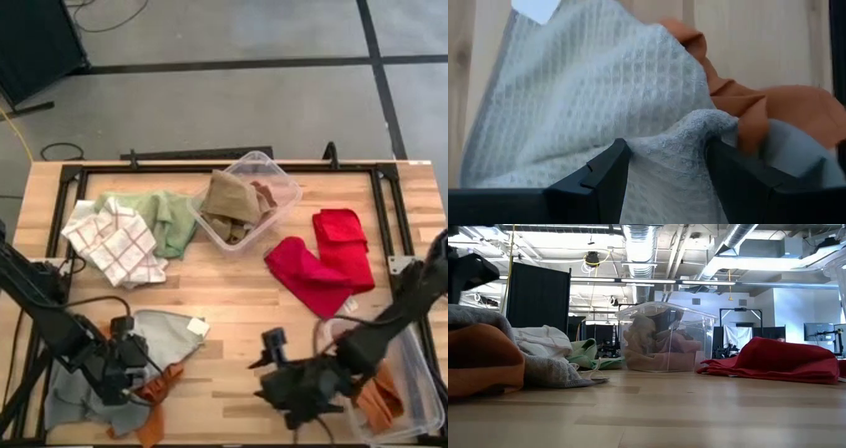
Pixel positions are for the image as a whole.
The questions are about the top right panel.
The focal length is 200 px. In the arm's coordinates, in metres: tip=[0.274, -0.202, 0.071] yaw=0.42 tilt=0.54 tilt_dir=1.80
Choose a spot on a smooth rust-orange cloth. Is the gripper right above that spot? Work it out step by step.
Smooth rust-orange cloth: at (771, 106)
Spot straight below the gripper: (667, 148)
Error right in the image ≈ 0.101 m
Error up in the image ≈ 0.036 m
Image right, in the arm's axes = (cos(yaw), sin(yaw)) = (cos(0.42), sin(0.42)) = (0.913, 0.408)
Image up, in the arm's axes = (-sin(yaw), cos(yaw)) = (-0.408, 0.913)
Move = error right × image right + error up × image up = 0.101 × (0.913, 0.408) + 0.036 × (-0.408, 0.913) = (0.078, 0.074) m
New position = tip + move = (0.274, -0.202) + (0.078, 0.074) = (0.352, -0.128) m
Length of the move = √(0.078² + 0.074²) = 0.108 m
Lined up (within 0.02 m)? 0.108 ≥ 0.02, so no
